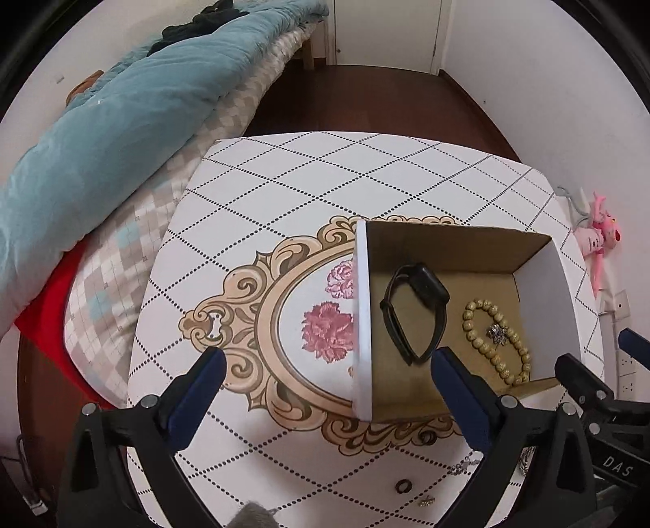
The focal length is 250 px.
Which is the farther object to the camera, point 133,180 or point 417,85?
point 417,85

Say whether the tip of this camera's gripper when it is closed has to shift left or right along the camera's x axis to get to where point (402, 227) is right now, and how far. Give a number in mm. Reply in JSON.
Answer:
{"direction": "right", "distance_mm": 50}

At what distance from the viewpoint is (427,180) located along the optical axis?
26.4cm

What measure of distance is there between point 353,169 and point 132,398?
0.348 metres

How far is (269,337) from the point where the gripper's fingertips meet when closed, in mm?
81

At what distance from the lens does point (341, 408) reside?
170 mm

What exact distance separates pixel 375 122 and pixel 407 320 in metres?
1.182

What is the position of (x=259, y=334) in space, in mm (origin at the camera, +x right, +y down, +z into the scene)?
(-56, 48, 196)

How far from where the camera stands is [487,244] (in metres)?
0.166

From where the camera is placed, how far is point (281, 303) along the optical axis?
20.7 centimetres

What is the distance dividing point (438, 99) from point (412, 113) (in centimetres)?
39.0

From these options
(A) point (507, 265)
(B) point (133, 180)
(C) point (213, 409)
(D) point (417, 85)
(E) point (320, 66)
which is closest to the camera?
(C) point (213, 409)

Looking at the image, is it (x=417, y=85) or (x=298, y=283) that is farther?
(x=417, y=85)

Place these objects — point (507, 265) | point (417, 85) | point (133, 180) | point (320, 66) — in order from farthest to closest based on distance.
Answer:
point (320, 66)
point (417, 85)
point (133, 180)
point (507, 265)

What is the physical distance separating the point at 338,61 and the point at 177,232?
205.5 cm

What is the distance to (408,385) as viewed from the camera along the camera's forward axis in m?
0.174

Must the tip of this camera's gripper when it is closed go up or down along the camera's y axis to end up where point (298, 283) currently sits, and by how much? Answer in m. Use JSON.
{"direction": "up", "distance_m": 0.028}

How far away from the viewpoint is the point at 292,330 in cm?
19.7

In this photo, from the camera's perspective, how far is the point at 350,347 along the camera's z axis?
190mm

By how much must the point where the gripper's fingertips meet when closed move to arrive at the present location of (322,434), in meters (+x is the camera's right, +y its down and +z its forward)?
(-0.003, 0.085, 0.031)

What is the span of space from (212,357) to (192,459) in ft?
0.488

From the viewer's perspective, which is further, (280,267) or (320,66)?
(320,66)

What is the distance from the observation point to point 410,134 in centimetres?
100.8

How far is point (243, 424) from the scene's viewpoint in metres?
0.164

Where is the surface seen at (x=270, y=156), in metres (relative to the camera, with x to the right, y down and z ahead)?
(-0.073, -0.154, 0.290)

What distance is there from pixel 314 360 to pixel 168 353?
13.6cm

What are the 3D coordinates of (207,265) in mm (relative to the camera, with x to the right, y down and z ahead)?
(-117, -10, 225)
